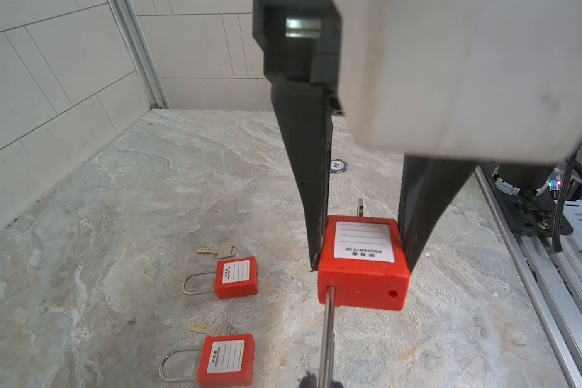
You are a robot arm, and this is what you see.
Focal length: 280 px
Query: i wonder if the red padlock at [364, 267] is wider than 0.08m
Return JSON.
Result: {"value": false}
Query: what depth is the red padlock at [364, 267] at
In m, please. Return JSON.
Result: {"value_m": 0.114}
